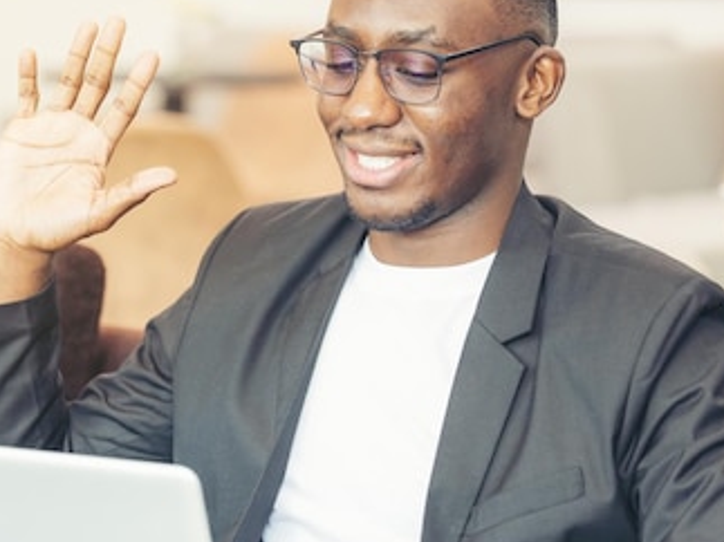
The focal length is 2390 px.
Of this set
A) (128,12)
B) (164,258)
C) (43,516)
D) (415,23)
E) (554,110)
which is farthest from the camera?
(128,12)

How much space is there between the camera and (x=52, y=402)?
2.27 metres

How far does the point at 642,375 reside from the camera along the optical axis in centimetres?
202

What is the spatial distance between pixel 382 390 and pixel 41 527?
1.70 feet

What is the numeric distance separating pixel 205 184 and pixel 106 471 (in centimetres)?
279

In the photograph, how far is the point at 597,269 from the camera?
6.98 ft

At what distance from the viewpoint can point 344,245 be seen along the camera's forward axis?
2262 mm

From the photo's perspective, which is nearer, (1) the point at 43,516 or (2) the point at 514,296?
(1) the point at 43,516

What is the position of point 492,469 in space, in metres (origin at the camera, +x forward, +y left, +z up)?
(2.05, -0.11, -0.17)

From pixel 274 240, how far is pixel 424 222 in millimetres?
222

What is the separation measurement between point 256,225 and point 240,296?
102 mm

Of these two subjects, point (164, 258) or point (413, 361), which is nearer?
point (413, 361)

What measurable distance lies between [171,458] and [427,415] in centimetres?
31

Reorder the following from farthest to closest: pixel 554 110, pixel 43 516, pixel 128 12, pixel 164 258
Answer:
pixel 128 12 > pixel 554 110 > pixel 164 258 > pixel 43 516

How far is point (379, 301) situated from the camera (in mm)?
2211

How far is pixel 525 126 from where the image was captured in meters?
2.17

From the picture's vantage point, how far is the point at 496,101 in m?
2.11

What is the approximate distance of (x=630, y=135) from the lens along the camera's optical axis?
6.94m

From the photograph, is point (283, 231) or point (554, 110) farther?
point (554, 110)

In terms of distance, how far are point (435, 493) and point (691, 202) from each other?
495 centimetres

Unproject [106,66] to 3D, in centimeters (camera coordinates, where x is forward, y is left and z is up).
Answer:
(224, 24, 19)

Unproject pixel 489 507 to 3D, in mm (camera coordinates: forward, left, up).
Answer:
(2027, -108, -201)

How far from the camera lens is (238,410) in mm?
2195
